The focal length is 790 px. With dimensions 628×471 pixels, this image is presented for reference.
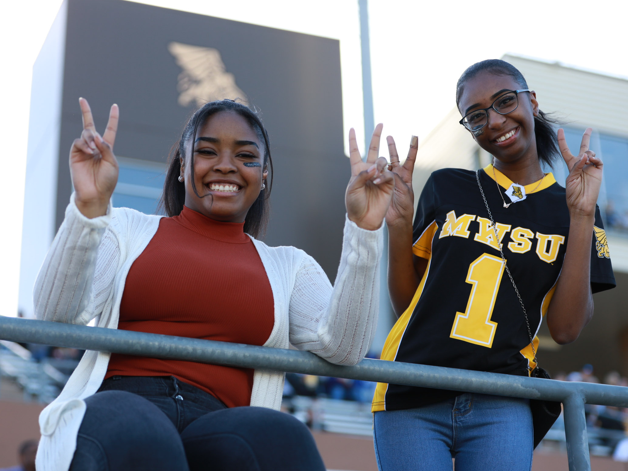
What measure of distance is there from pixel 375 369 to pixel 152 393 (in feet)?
1.81

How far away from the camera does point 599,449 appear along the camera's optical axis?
11482 mm

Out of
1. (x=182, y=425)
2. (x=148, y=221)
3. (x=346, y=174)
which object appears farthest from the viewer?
(x=346, y=174)

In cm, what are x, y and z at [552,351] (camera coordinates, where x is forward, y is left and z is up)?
(1879, -566, -275)

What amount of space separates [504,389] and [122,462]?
1012 mm

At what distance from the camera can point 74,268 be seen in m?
1.84

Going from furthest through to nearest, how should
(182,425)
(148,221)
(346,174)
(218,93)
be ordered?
(346,174)
(218,93)
(148,221)
(182,425)

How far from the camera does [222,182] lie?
91.2 inches

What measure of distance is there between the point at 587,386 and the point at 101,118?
28.5 ft

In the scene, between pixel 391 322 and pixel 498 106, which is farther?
pixel 391 322

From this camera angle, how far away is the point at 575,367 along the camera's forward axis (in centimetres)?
1900

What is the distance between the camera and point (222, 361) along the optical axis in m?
1.83

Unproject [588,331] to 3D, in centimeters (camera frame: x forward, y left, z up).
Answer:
(1668, -576, -203)

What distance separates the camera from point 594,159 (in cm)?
240

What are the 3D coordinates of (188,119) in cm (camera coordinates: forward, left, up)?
(254, 41, 37)

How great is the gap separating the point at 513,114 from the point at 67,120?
849cm

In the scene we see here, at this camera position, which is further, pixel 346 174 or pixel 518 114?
pixel 346 174

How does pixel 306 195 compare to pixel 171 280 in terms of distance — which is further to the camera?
pixel 306 195

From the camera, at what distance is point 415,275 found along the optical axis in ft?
8.30

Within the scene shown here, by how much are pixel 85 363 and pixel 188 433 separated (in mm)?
354

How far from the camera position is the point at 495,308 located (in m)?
2.34

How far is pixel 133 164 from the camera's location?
995 cm

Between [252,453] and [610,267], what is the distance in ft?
4.61
